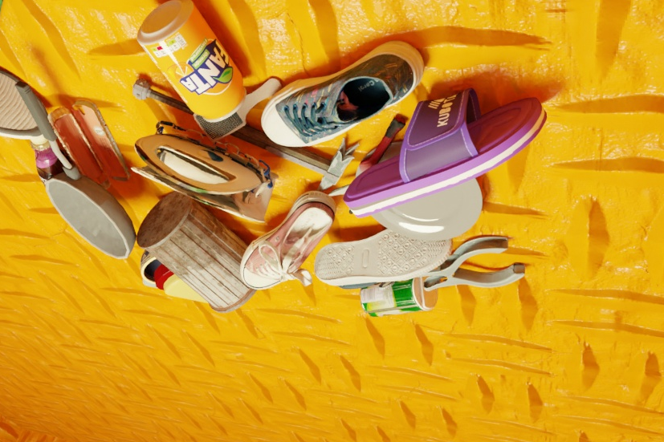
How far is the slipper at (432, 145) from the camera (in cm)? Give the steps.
Opposite edges: (350, 184), (546, 118)
Actual size across the view ≈ 24.6 cm
Size in pixels = √((546 - 350)² + (184 - 118)²) = 207 px
Focal length ≈ 740 px
Distance = focal length · actual size / size in pixels = 740 · 24.6 / 207 = 87.9 cm
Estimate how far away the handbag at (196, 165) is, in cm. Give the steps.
Opposite edges: (135, 142), (271, 195)
Actual size across the view ≈ 20.1 cm
Size in pixels = √((271 - 135)² + (195 - 142)²) = 146 px
Distance = focal length · actual size / size in pixels = 740 · 20.1 / 146 = 101.9 cm
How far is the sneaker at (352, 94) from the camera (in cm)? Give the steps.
Opposite edges: (262, 130), (423, 62)
Actual size across the view ≈ 21.0 cm
Size in pixels = √((423 - 262)² + (130 - 62)²) = 175 px
Distance = focal length · actual size / size in pixels = 740 · 21.0 / 175 = 88.8 cm
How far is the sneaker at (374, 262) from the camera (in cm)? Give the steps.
Opposite edges: (314, 267), (451, 246)
Actual size across the view ≈ 21.6 cm
Size in pixels = √((451 - 314)² + (267 - 246)²) = 139 px
Distance = focal length · actual size / size in pixels = 740 · 21.6 / 139 = 115.0 cm
